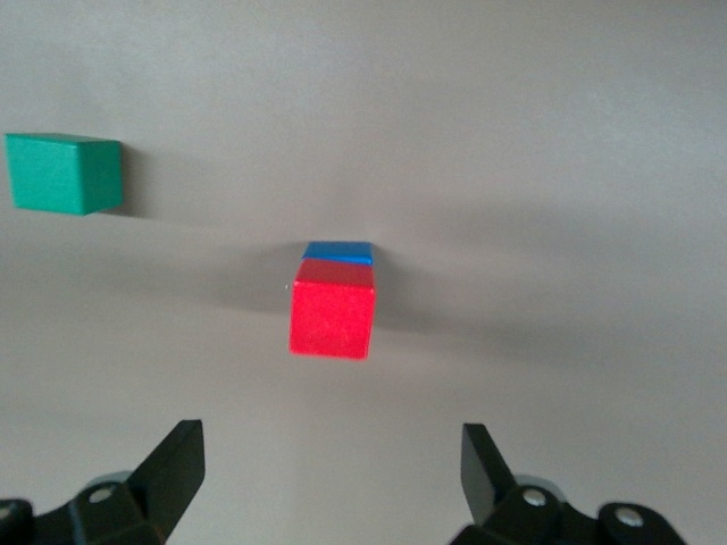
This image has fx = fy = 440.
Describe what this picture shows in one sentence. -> A few colored blocks sit on a plain gray surface, with two black gripper fingers reaching in from the bottom of the view.
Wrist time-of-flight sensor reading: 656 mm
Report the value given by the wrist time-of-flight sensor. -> It reads 656 mm.
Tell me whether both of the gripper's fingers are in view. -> Yes, both fingers are in view.
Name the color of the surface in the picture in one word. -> Gray
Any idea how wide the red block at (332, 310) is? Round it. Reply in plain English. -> About 5 centimetres across.
